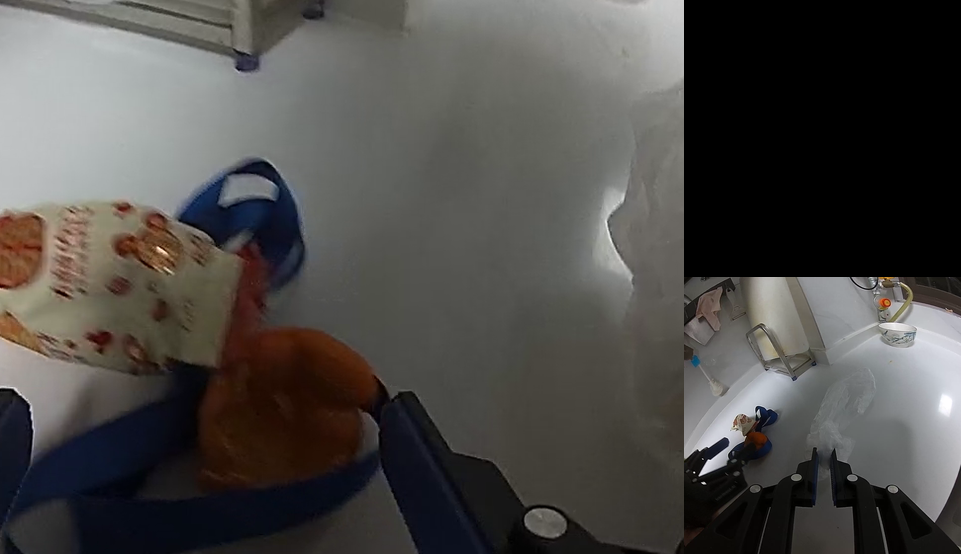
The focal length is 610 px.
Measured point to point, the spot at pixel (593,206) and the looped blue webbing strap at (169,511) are 19.8 cm apart.
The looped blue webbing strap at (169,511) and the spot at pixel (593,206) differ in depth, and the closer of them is the looped blue webbing strap at (169,511).
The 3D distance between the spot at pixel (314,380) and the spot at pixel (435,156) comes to 13.7 cm.
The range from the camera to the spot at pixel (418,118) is 26.1 cm.
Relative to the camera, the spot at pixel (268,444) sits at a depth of 12.8 cm.
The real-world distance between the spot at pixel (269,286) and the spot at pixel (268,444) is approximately 5.3 cm.
